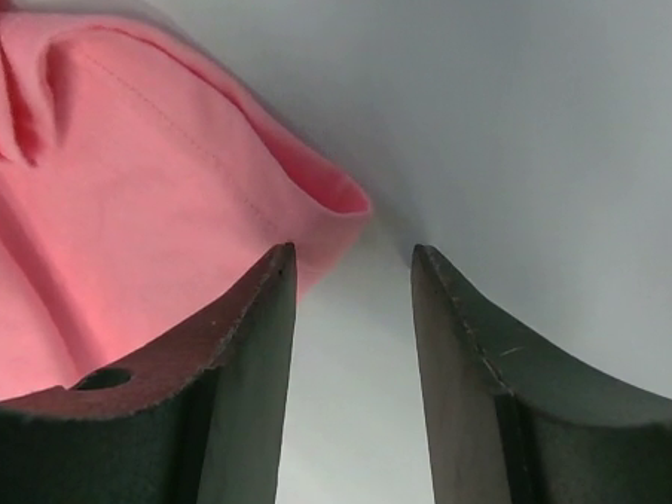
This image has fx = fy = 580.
estimated 3D distance, pixel [246, 470] to pixel [528, 103]: 99 mm
direct distance pixel [558, 314]–pixel [408, 42]: 78 mm
pixel [528, 103] distance to camera: 133 mm
distance from pixel [330, 442] to pixel [577, 287]: 99 mm
closest to lens, pixel [330, 442] or pixel [558, 314]: Pixel [558, 314]
